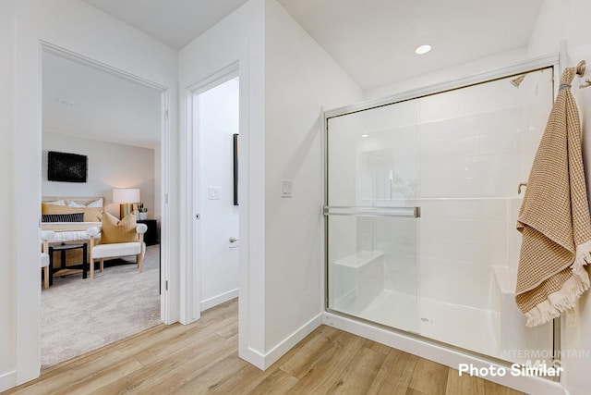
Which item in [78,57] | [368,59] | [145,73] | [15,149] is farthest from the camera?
[368,59]

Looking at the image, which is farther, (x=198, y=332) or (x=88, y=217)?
(x=88, y=217)

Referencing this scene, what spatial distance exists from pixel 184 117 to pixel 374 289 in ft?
7.60

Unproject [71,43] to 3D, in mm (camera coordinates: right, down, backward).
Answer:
(-1479, -1019, -1665)

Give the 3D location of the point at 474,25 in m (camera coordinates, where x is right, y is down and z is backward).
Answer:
(1.42, -1.37, -2.00)

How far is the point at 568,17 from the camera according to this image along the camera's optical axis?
4.33 feet

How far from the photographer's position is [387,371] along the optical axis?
1.57m

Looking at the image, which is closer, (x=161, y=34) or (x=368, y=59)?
(x=161, y=34)

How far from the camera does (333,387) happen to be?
144 cm

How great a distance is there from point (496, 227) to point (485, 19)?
67.1 inches

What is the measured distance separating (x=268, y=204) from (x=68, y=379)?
5.16 ft

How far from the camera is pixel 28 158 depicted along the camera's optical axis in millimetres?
1487

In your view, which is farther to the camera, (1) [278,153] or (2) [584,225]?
(1) [278,153]

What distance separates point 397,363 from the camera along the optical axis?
165 cm

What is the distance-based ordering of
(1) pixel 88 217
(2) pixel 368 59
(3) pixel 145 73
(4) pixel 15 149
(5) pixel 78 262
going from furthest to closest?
1. (1) pixel 88 217
2. (5) pixel 78 262
3. (2) pixel 368 59
4. (3) pixel 145 73
5. (4) pixel 15 149

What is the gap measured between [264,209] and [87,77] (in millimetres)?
2869

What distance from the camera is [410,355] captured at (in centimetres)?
174

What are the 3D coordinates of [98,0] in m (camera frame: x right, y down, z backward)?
(-1.34, -1.34, -1.71)

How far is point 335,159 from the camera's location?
7.51 ft

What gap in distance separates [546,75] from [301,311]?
215 cm

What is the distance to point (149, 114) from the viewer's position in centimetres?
411

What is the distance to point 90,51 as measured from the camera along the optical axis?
1.75 m

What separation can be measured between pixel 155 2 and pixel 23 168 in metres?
1.35
